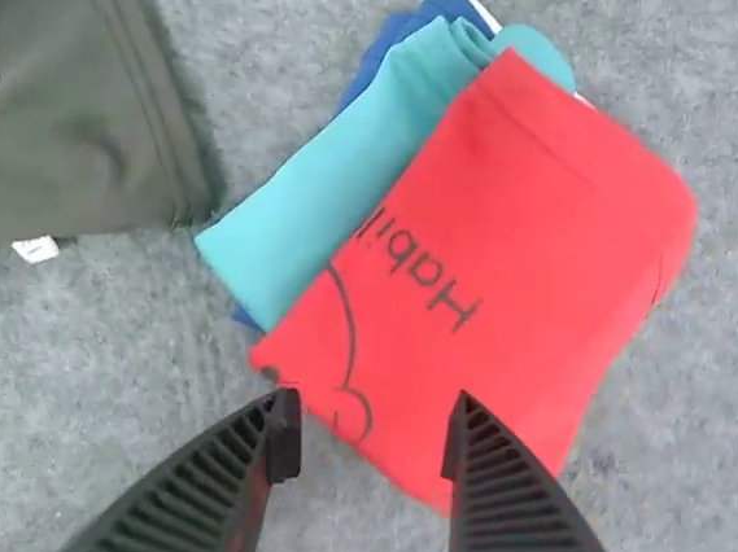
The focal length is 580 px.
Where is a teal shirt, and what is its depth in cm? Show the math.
Location: (274, 242)
Endpoints: (219, 276), (532, 30)
Apparent span = √((532 - 219)² + (276 - 30)²) = 398 px
Physical span ≈ 17.2 cm
Depth = focal length · physical span / apparent span = 580 · 17.2 / 398 = 25.1 cm
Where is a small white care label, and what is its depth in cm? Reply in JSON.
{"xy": [40, 249], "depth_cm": 26.5}
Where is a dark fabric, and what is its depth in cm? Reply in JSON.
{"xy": [52, 130], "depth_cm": 26.3}
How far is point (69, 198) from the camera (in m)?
0.266
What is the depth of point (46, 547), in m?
0.270
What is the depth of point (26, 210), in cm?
26.3
